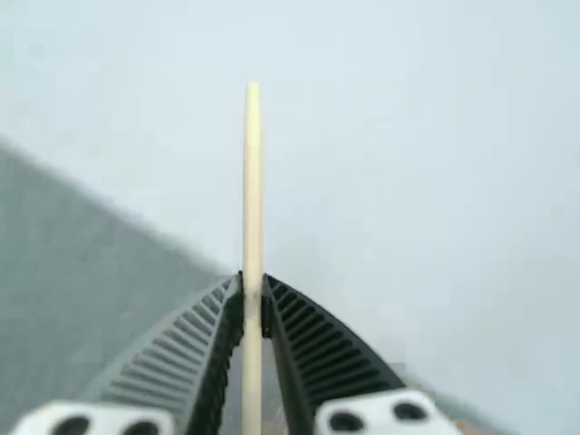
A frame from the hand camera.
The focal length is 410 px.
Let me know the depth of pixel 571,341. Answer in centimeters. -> 49.6 cm
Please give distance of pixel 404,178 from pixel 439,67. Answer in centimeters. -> 11.4 cm
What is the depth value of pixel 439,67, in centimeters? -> 39.7 cm
